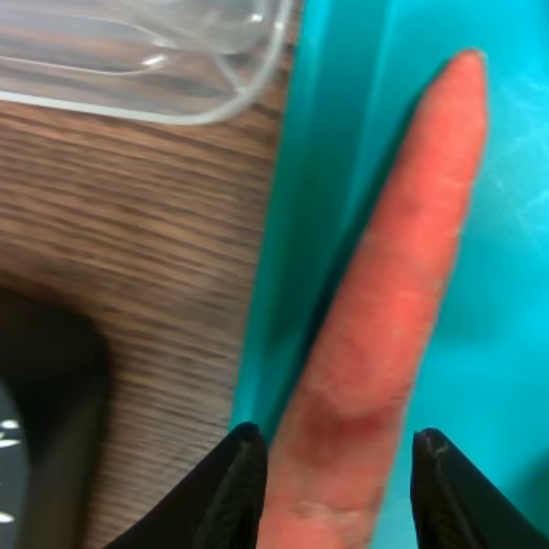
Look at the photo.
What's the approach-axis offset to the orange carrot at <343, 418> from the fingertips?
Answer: 0.9 centimetres
